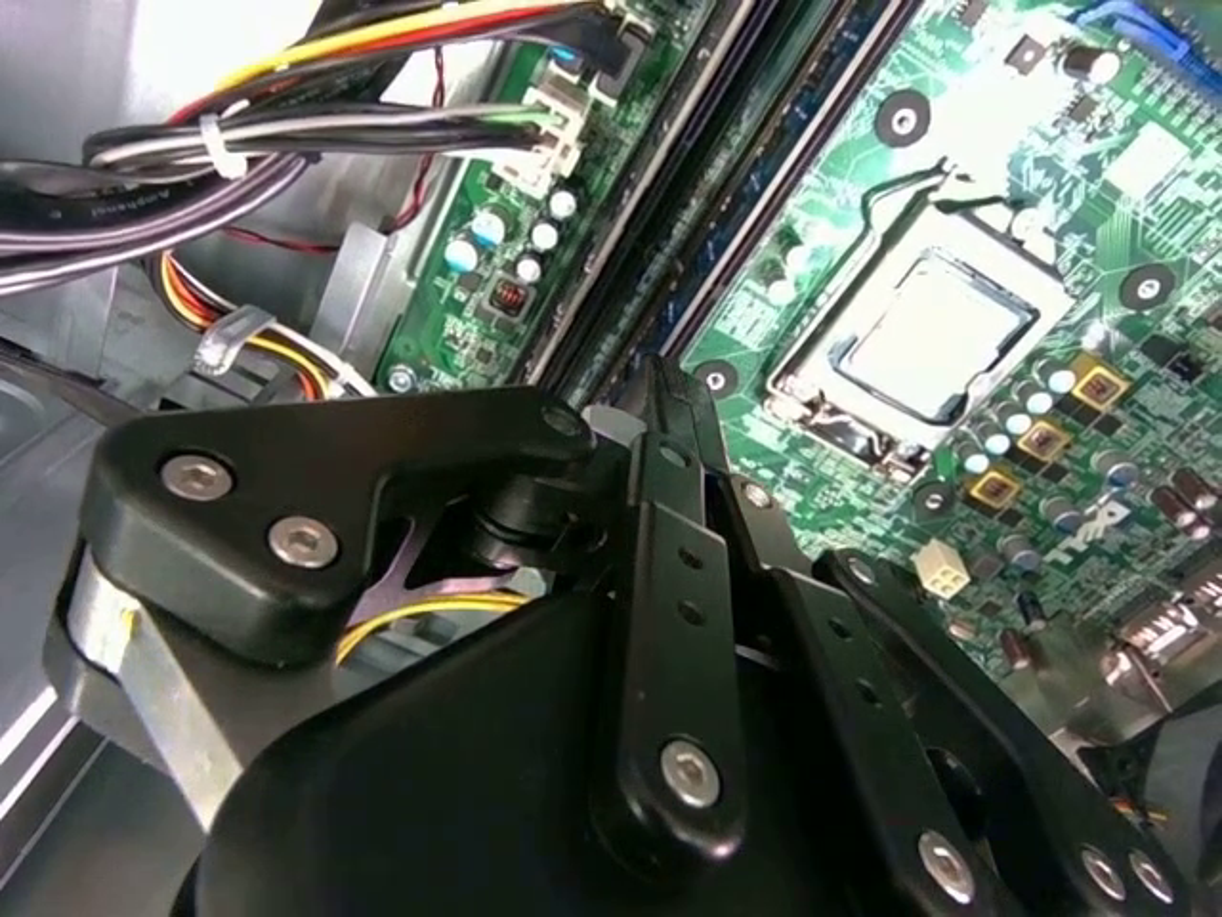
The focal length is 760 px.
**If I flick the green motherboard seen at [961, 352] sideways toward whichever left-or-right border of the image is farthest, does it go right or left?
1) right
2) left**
2)

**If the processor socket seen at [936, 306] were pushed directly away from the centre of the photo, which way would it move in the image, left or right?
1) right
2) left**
1)

